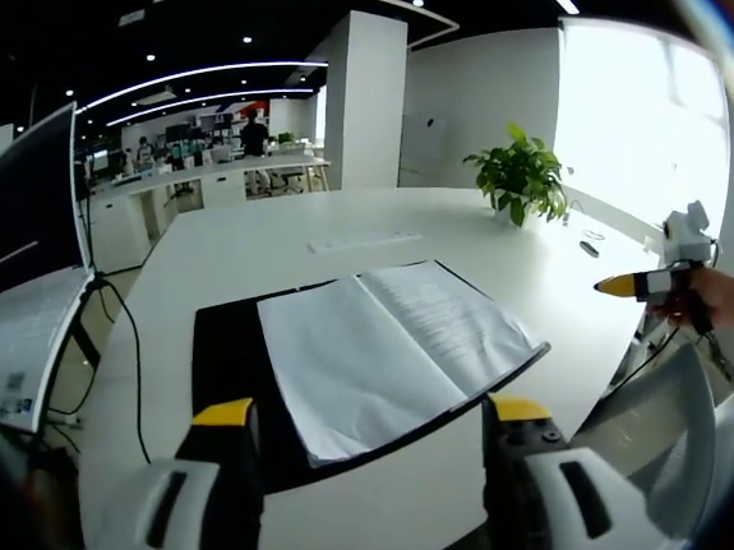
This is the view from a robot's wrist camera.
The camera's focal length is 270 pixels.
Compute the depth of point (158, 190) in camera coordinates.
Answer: 238.4 cm.
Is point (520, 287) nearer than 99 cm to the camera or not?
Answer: yes
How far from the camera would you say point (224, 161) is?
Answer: Looks like 290.3 cm.
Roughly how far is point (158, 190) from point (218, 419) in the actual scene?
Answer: The distance is about 351.4 cm.
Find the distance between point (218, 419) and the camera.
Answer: 7.9 cm.
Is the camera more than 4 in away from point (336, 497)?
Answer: yes
